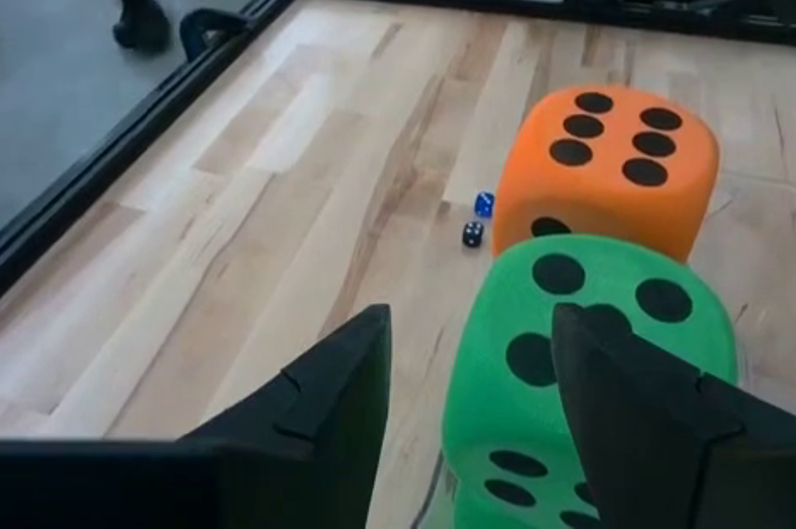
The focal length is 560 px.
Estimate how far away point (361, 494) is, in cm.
7.9
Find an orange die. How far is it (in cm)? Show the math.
Pixel: (612, 164)
Edges: (505, 168), (715, 176)
Span in pixels = √((715 - 505)² + (176 - 168)²) = 210 px
True span ≈ 8.0 cm
Depth = focal length × true span / span in pixels = 560 × 8.0 / 210 = 21.3 cm
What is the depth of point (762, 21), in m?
0.59
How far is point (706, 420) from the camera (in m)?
0.06
